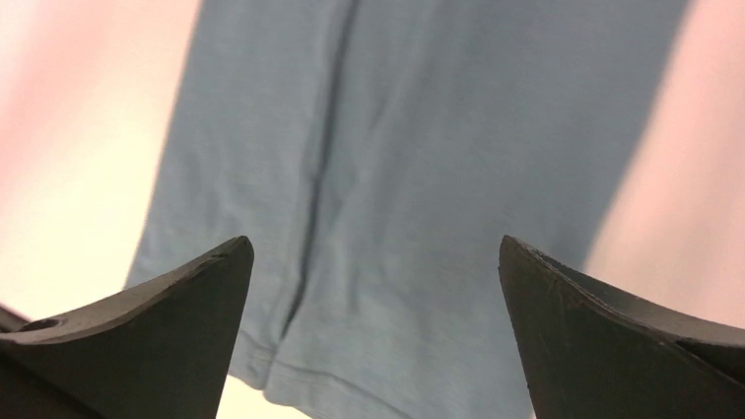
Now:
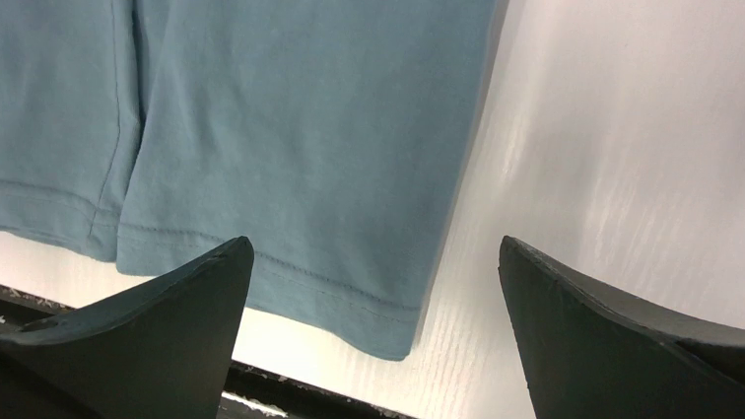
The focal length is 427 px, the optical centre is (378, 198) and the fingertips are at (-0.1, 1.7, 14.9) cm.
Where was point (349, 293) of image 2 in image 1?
out of view
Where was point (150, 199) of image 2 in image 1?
[302, 345]
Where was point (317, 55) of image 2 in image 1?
[449, 256]
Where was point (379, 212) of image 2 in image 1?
[485, 384]
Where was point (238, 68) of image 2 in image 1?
[386, 254]
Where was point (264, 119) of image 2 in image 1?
[402, 296]
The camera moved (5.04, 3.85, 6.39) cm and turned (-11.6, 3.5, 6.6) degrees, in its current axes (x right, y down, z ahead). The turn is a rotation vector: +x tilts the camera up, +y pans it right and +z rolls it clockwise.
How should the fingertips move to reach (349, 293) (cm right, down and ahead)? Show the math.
Match in image 1: out of view, so can't triangulate
Depth: about 18.8 cm
Right of the camera = (x - centre x) * depth / focal length = (349 - 378) * 18.8 / 427 = -1.3 cm
Down from the camera = (y - centre y) * depth / focal length = (293 - 198) * 18.8 / 427 = 4.2 cm
From the fingertips = (right, down, depth) - fingertips = (-1.3, 4.2, 18.8) - (-0.1, 1.7, 14.9) = (-1.2, 2.5, 3.9) cm
Between the fingers? no
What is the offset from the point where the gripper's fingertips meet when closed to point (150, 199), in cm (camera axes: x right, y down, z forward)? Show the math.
Match in image 1: (302, 345)
Lens distortion: small
With the camera's turn undone = (302, 345) rotated by (11.6, -3.5, -6.6) degrees = (291, 263)
Shift in x = 291 - 150 = 141 px
Pixels from centre = 291 - 378 = -87 px
Depth = (focal length * move right - pixels from centre * move ahead) / shift = (427 * 5.04 - (-87) * 6.39) / 141 = (2152.08 - (-555.93)) / 141 = 2708.01 / 141 = 19.2 cm
Right of the camera = (x - centre x) * depth / focal length = (150 - 378) * 19.2 / 427 = -10.3 cm
Down from the camera = (y - centre y) * depth / focal length = (199 - 198) * 19.2 / 427 = 0.0 cm
From the fingertips = (right, down, depth) - fingertips = (-10.3, 0.0, 19.2) - (-0.1, 1.7, 14.9) = (-10.2, -1.7, 4.3) cm
Between the fingers? no
